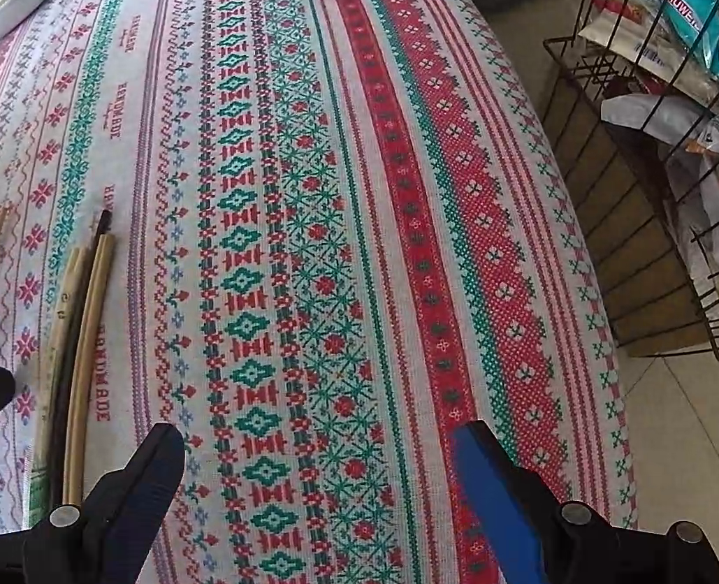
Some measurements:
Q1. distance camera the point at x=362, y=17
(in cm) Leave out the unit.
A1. 20.1

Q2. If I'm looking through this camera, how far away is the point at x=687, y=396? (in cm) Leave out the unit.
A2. 43.0

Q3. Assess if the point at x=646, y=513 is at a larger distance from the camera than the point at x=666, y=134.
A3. Yes

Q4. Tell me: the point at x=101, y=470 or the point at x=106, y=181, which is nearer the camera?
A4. point at x=101, y=470

